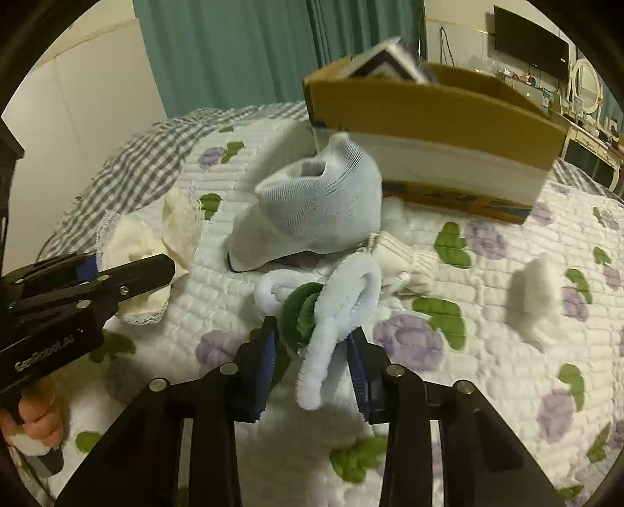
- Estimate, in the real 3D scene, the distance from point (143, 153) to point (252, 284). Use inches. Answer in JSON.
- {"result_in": 11.7}
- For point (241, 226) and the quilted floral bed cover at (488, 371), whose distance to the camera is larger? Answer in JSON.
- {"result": "point (241, 226)"}
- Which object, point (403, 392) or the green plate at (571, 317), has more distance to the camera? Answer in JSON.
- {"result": null}
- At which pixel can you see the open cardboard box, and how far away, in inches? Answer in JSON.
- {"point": [429, 129], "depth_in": 5.3}
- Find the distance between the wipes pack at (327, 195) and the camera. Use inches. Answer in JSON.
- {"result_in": null}
